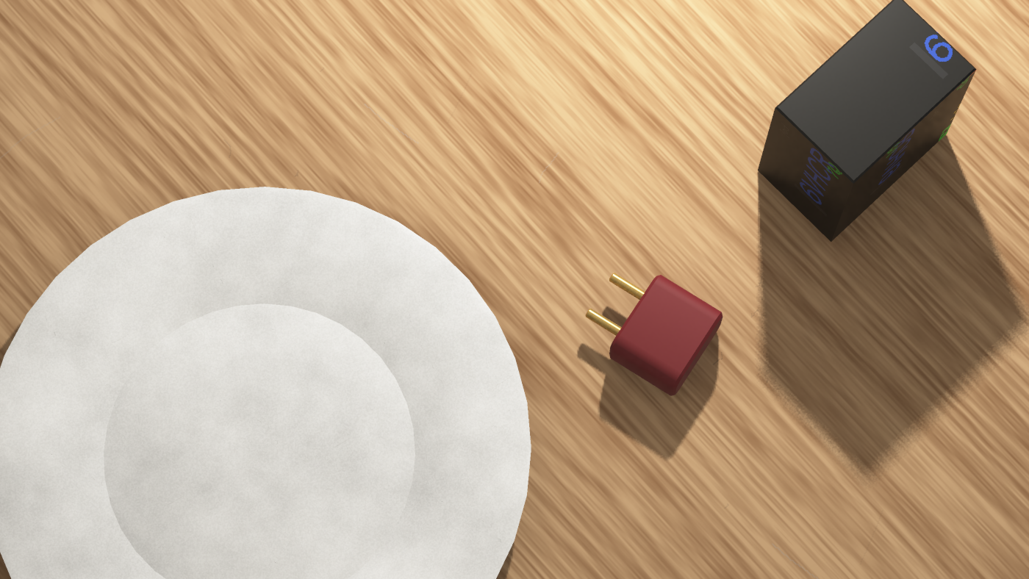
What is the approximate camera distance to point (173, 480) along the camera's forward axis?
3.935 feet

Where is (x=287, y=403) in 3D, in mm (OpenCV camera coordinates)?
(-97, 49, 1209)

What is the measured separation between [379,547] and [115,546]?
0.111 m

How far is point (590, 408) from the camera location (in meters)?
1.213

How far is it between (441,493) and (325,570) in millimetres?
58

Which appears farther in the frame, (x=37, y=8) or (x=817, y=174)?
(x=37, y=8)

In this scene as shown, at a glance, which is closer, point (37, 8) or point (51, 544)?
point (51, 544)

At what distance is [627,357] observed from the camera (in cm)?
119.8

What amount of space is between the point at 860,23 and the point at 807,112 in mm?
115

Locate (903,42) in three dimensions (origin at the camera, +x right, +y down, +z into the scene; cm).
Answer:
(16.1, -10.2, 117.2)

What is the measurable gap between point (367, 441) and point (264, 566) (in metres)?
0.069

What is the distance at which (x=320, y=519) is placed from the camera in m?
1.195

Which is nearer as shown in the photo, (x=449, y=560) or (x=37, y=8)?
(x=449, y=560)

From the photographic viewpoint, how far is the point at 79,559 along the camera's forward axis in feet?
3.880

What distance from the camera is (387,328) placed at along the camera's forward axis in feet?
3.985

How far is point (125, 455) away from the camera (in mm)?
1202

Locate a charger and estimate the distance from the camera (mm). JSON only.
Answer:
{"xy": [661, 332], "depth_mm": 1198}

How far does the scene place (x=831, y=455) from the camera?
1208 millimetres
